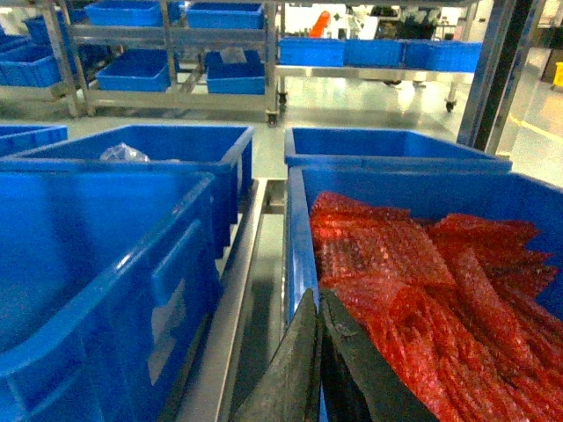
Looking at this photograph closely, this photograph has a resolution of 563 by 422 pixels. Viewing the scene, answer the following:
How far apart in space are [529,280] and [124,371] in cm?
47.3

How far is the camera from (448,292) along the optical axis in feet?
1.324

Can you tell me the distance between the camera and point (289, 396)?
63 mm

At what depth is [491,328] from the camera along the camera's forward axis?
340mm

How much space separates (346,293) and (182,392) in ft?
0.626

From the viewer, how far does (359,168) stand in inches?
21.47

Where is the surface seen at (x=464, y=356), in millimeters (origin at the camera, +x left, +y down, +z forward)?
(-152, 119, 301)

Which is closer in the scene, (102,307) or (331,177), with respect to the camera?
(102,307)

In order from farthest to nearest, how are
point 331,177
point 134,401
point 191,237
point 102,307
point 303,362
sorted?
point 331,177 → point 191,237 → point 134,401 → point 102,307 → point 303,362

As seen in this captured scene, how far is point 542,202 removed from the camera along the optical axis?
51.3 cm

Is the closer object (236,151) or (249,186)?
(236,151)

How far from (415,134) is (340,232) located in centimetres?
56.4

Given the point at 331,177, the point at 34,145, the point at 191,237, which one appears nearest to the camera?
the point at 191,237

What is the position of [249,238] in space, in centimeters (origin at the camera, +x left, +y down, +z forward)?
(7.3, 4.0, 67.2)

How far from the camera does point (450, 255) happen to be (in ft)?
1.512

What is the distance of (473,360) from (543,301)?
22.0 cm

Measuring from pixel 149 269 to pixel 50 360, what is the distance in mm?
100

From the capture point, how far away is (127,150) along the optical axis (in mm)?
751

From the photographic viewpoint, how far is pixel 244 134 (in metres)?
0.843

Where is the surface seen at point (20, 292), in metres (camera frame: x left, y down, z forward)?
(0.362, 0.101, 0.476)

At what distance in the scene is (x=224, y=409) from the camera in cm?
32.9

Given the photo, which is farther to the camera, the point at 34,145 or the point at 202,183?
the point at 34,145

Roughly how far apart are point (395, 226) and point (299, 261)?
0.897 feet
